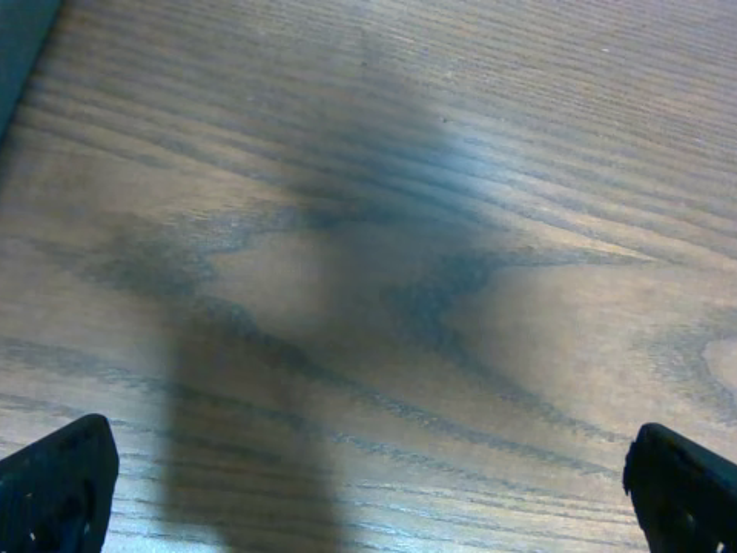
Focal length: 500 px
Let me know the depth of the spot at pixel 401,119. Answer in mm.
196

For the spot at pixel 484,226 and the spot at pixel 128,500, how much farther from the camera is the first in mm?
108

Say the depth of the spot at pixel 269,446. Answer in mm.
163

Can you measure the spot at pixel 269,446 to the spot at pixel 561,410 in mm?
105

How far is the spot at pixel 390,48 from where the picture was taken in mm?
201

